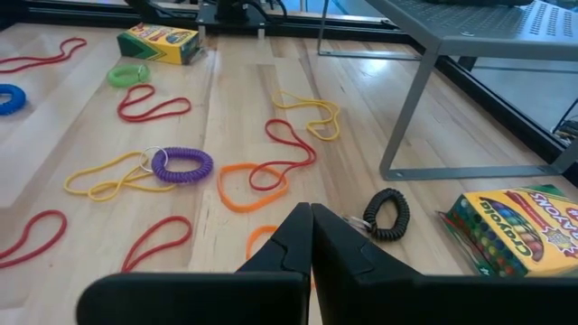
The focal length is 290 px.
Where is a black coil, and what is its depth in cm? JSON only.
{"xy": [388, 235], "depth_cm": 22.8}
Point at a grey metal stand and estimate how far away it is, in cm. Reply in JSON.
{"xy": [498, 32], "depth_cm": 22.0}
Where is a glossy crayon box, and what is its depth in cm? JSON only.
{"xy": [512, 226], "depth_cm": 22.0}
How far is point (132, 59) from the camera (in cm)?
43.1
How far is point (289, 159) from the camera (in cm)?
29.5
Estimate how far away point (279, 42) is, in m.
0.54
